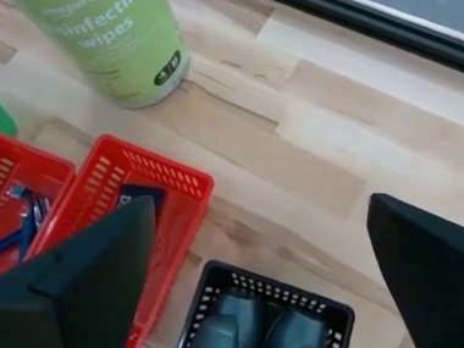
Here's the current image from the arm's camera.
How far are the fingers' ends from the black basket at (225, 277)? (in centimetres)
21.5

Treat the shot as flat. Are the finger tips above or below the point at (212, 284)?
above

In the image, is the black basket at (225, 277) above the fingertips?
no

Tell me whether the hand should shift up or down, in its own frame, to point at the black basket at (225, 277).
down

